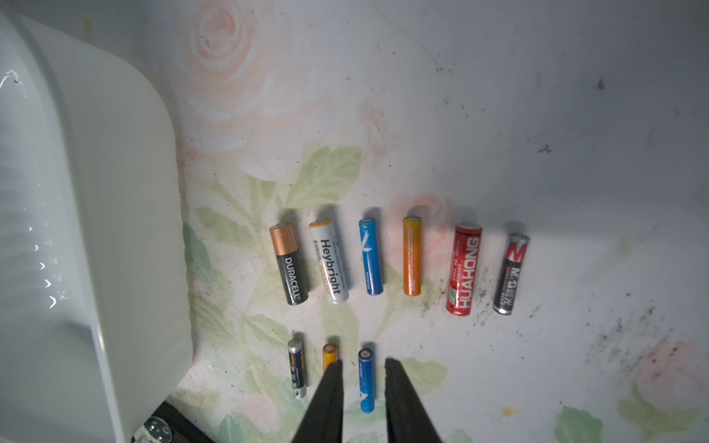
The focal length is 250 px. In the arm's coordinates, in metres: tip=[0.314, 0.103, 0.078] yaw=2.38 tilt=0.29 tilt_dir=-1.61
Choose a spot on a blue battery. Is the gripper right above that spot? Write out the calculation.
Blue battery: at (366, 387)
Spot straight below the gripper: (376, 292)
Error right in the image ≈ -0.007 m
Error up in the image ≈ -0.070 m
Image right, in the arm's axes = (cos(yaw), sin(yaw)) = (cos(2.38), sin(2.38)) = (-0.724, 0.690)
Image up, in the arm's axes = (-sin(yaw), cos(yaw)) = (-0.690, -0.724)
Move = error right · image right + error up · image up = -0.007 · (-0.724, 0.690) + (-0.070) · (-0.690, -0.724) = (0.053, 0.046) m
Target = tip + move = (0.314, 0.103) + (0.053, 0.046) = (0.367, 0.149) m
Length of the move = √(0.053² + 0.046²) = 0.070 m
Lined up (within 0.02 m)? 0.070 ≥ 0.02, so no
